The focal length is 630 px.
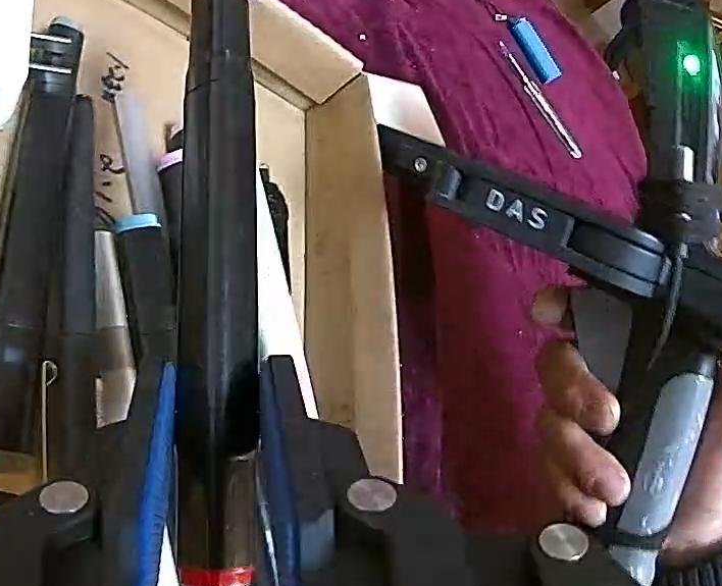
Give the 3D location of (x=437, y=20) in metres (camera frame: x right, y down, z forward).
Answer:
(0.068, -0.211, 0.462)

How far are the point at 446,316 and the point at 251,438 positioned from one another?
0.702 feet

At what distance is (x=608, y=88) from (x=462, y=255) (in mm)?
626

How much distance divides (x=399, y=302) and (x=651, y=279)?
130 millimetres

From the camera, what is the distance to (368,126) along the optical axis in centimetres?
25.7

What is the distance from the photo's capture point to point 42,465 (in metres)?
0.134

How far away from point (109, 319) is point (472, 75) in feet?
1.265

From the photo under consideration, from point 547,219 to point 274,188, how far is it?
0.103 metres

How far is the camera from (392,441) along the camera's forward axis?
198mm

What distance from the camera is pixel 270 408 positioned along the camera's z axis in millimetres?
106

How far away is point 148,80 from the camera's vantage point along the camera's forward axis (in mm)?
215

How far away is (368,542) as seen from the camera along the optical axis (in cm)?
7.9

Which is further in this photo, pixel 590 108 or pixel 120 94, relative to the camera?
pixel 590 108

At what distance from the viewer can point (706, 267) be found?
18.8cm

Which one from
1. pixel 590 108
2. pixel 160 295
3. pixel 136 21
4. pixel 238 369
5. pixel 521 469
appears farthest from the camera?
pixel 590 108

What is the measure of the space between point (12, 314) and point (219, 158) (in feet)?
0.215

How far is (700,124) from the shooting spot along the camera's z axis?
188 millimetres

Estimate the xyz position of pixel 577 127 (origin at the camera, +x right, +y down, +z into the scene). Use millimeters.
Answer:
(237, -165, 626)

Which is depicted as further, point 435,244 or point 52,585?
point 435,244

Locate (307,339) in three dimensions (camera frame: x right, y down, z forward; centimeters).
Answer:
(-2.0, 1.8, 23.5)

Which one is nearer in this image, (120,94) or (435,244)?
(120,94)

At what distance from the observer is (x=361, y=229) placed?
0.788ft

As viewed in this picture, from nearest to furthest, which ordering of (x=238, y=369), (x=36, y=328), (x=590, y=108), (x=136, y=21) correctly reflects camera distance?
(x=238, y=369)
(x=36, y=328)
(x=136, y=21)
(x=590, y=108)
